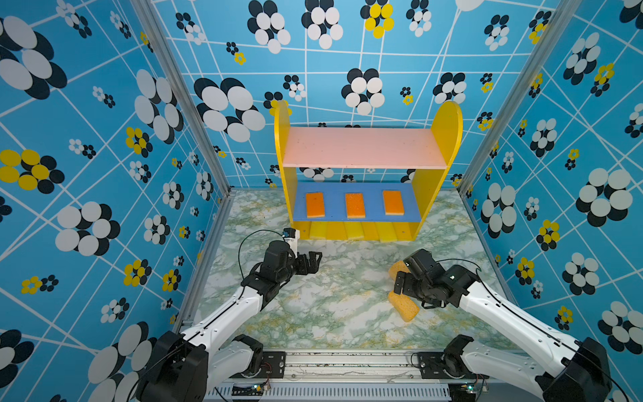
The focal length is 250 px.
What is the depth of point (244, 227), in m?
1.09
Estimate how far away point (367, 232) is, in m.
1.05
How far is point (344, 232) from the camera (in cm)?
104.2
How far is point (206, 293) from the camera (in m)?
0.91
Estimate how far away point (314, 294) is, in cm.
90.1
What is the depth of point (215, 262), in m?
0.98
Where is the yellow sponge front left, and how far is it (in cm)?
(318, 230), 104.6 cm
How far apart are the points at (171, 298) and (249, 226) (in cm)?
38.5
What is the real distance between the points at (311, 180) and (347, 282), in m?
0.55
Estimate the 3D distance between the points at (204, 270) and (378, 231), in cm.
72.3
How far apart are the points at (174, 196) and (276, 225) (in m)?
0.40
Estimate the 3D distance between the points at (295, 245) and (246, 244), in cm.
36.3
